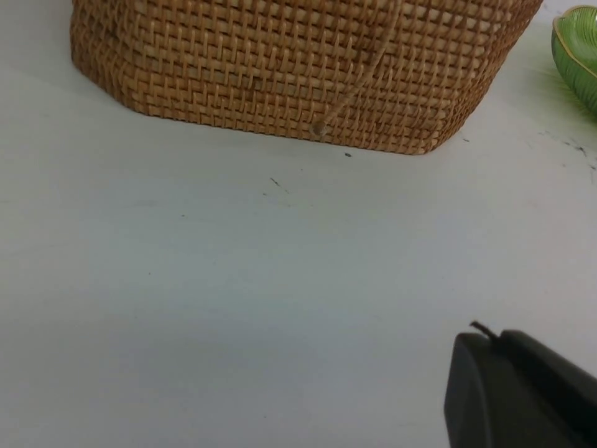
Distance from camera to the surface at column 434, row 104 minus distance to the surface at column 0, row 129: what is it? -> 5.8 cm
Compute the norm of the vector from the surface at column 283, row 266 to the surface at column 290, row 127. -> 10.1 cm
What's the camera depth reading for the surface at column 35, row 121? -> 28.8 cm
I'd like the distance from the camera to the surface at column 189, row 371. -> 21.7 cm
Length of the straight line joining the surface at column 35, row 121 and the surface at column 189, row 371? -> 16.2 cm
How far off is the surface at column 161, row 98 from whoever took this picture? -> 30.9 cm
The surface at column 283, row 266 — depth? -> 27.4 cm
